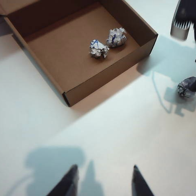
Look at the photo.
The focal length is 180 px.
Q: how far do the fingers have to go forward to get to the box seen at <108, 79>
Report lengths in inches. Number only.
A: 10.3
